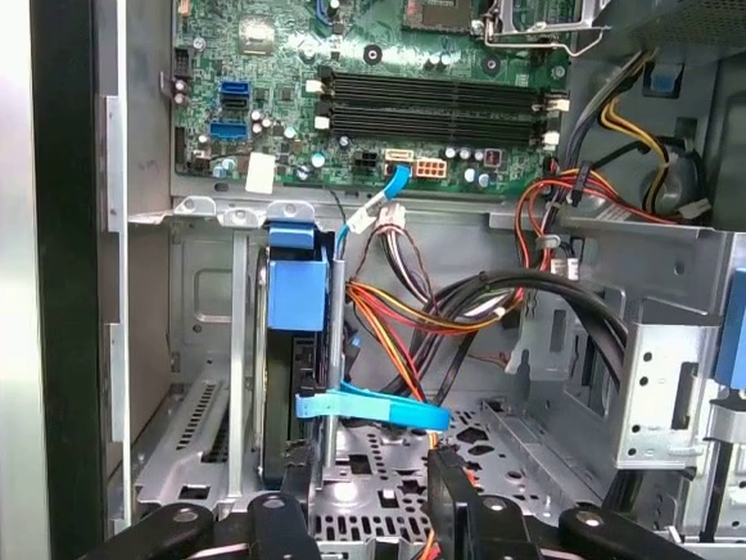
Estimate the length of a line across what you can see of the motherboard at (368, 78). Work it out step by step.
Real size ≈ 24.6 cm
Opposite edges: (172, 73), (565, 84)
Size in the image = √((565 − 172)² + (84 − 73)²) = 393 px
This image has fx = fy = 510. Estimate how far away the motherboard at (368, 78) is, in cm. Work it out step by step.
Depth = focal length × real size / size in the image = 510 × 24.6 / 393 = 31.9 cm
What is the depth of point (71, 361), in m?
0.17
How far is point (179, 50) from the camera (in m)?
0.30
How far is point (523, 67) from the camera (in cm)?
32.0
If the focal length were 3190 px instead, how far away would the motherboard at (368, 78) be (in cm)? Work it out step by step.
Depth = focal length × real size / size in the image = 3190 × 24.6 / 393 = 199.7 cm
